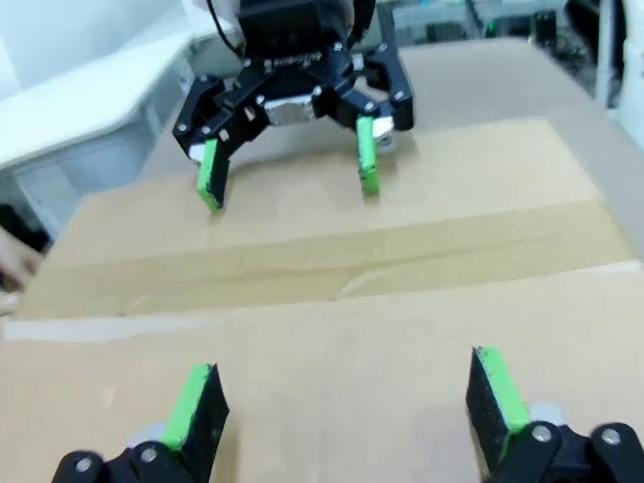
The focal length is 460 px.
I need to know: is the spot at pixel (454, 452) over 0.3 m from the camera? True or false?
False
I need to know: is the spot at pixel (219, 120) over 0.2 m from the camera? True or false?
True
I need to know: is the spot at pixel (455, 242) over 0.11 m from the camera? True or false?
True
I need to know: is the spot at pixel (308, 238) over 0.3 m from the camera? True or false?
False
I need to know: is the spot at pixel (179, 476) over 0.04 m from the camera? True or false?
True
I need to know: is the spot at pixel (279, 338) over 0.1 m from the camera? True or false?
True
